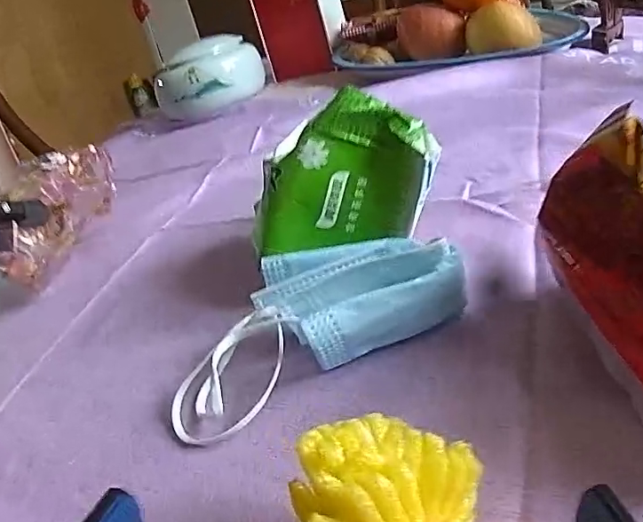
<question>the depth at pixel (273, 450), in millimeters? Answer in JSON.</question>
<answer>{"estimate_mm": 171}</answer>
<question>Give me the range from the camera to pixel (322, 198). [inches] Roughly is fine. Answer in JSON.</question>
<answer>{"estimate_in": 9}</answer>
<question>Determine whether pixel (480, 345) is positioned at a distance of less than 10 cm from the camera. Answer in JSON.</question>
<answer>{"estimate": false}</answer>
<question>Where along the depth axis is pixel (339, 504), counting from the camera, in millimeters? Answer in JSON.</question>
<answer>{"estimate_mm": 99}</answer>
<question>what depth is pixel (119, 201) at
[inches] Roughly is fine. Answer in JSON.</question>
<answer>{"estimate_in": 18}</answer>
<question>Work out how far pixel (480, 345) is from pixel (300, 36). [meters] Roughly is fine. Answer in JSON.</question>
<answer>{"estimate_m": 0.63}</answer>
